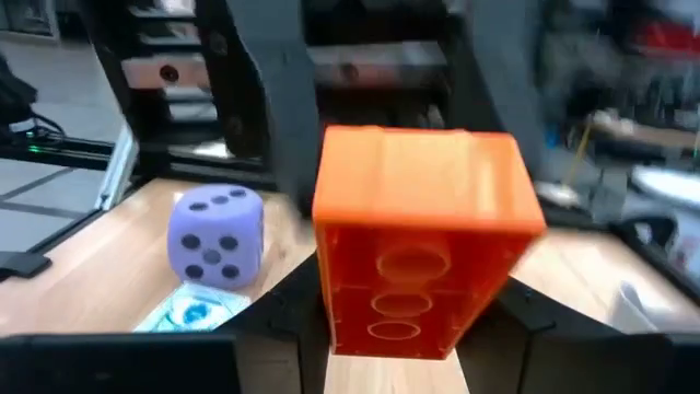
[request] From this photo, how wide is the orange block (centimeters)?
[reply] 3.2 centimeters
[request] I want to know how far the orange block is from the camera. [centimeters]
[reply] 5.3 centimeters
